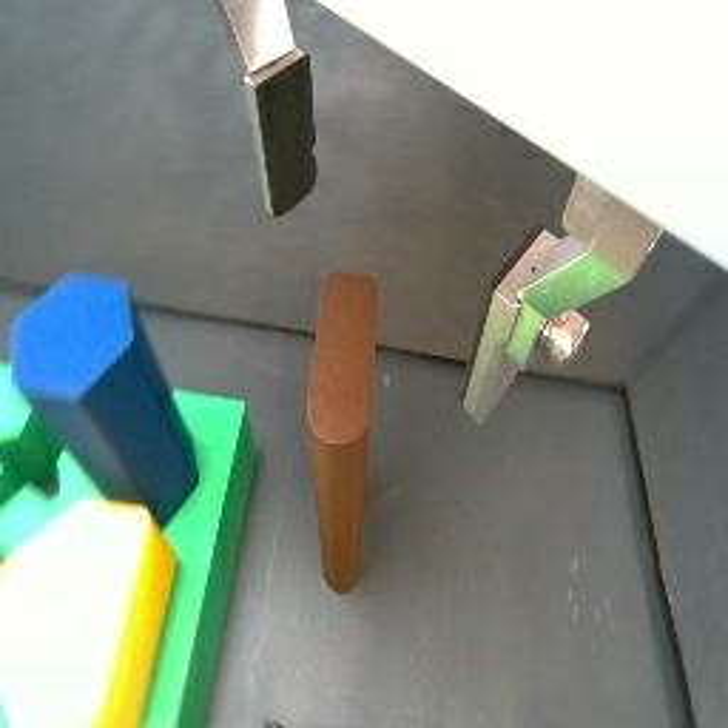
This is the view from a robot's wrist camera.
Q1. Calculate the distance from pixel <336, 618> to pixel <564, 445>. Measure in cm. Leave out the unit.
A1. 19

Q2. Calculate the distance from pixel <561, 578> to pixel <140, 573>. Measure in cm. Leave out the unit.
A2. 25

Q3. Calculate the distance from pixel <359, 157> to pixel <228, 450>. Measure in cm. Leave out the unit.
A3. 19

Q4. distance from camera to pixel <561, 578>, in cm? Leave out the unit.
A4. 29

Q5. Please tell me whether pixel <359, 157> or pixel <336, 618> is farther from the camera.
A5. pixel <359, 157>

